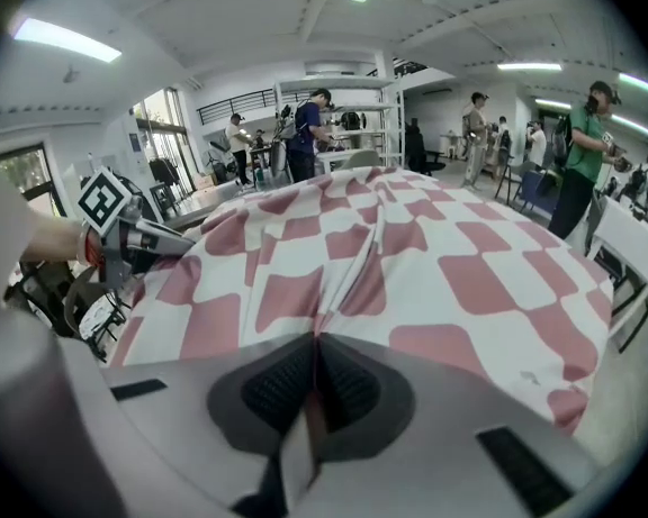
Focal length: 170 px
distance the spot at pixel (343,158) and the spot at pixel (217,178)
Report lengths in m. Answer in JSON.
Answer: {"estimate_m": 6.30}
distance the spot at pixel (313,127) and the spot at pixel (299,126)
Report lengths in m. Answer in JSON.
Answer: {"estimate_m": 0.15}
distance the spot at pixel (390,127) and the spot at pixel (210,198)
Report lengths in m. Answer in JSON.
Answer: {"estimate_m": 4.50}
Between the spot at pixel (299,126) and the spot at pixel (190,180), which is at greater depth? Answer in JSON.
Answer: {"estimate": "spot at pixel (190,180)"}
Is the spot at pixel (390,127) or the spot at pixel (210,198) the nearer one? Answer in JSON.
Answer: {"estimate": "spot at pixel (390,127)"}
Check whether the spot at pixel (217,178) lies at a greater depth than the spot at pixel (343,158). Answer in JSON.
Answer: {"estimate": true}
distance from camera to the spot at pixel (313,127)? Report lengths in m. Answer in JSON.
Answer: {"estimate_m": 1.54}
